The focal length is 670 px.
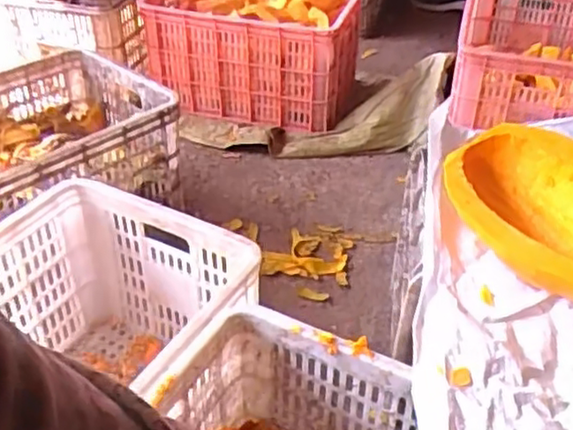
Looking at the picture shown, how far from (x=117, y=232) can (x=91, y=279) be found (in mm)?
126

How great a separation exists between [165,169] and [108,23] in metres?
0.426

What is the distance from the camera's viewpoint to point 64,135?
128.2 cm

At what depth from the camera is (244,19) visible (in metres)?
1.476

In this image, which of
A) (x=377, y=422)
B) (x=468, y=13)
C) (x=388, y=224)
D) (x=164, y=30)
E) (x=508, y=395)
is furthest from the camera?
(x=468, y=13)

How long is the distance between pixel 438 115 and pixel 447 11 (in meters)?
1.432

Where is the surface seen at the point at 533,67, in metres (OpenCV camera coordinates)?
(0.534, -0.319, 1.426)

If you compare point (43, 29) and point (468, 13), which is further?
point (468, 13)

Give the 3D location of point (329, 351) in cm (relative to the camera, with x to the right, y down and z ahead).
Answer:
(4.9, 15.5, 76.3)

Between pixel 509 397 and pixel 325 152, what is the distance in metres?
1.116

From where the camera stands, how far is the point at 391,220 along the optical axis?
138.4cm

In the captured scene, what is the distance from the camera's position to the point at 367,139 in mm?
1655

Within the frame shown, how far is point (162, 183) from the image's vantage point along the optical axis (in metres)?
1.333

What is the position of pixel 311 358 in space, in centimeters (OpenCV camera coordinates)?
(2.9, 16.7, 78.4)

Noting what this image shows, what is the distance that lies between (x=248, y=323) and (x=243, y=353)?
0.055m

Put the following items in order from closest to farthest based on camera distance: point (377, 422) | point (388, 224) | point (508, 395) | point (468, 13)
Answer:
point (508, 395) < point (377, 422) < point (388, 224) < point (468, 13)

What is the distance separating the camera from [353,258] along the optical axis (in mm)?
1358

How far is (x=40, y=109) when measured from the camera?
52.66 inches

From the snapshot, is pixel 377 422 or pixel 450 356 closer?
pixel 450 356

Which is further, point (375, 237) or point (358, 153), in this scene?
point (358, 153)

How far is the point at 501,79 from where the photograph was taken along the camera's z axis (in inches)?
58.77

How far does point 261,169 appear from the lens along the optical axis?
163.9 cm

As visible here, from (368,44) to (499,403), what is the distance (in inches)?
69.66
